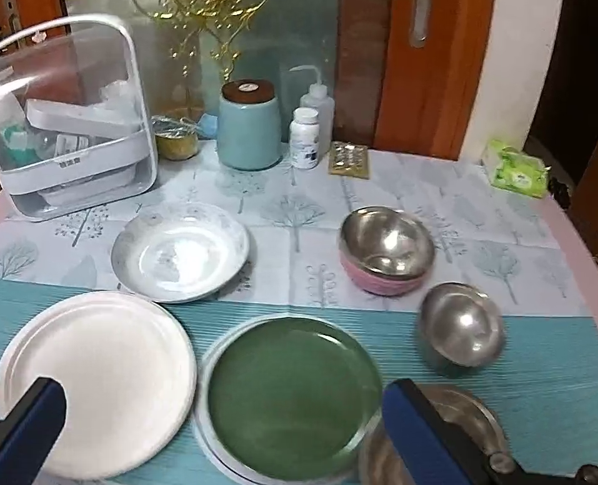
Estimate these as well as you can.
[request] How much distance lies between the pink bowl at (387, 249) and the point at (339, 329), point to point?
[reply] 13.3 cm.
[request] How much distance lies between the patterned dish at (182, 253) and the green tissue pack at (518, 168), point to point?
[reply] 66.3 cm.
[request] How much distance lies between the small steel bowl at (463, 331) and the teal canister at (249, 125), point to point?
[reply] 43.3 cm.
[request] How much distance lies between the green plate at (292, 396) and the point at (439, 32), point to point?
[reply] 64.8 cm.
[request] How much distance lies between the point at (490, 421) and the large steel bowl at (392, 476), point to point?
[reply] 10.9 cm.
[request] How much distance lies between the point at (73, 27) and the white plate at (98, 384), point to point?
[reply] 49.3 cm.
